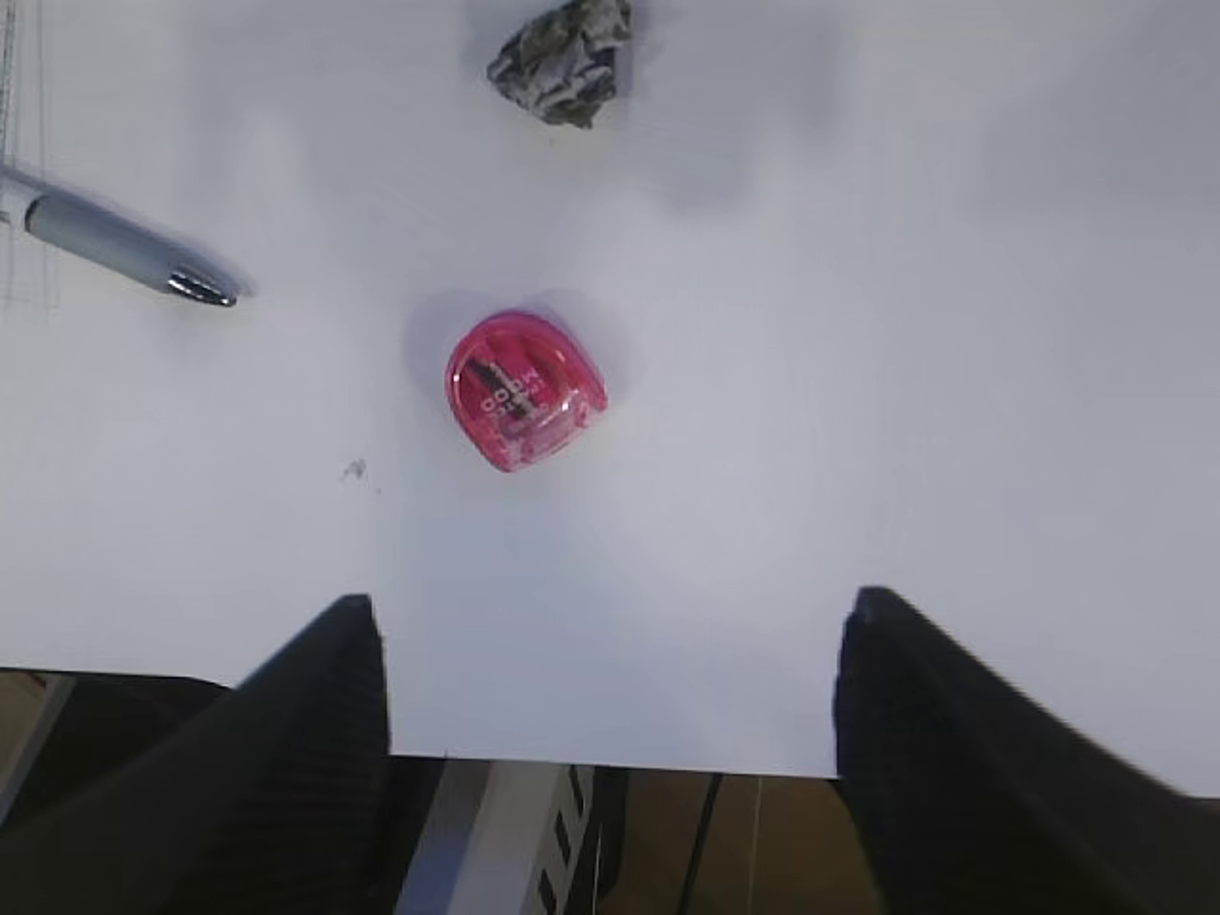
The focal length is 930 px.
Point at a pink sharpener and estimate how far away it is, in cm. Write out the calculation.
Pixel: (525, 389)
Opposite edges: (470, 328), (568, 443)
Apparent size = sqrt((568 - 470)^2 + (443 - 328)^2) = 151 px
Real size: about 4.1 cm
Depth = focal length * real size / apparent size = 930 * 4.1 / 151 = 25.3 cm
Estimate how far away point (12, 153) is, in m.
0.254
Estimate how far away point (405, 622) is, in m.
0.288
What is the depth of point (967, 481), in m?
0.267
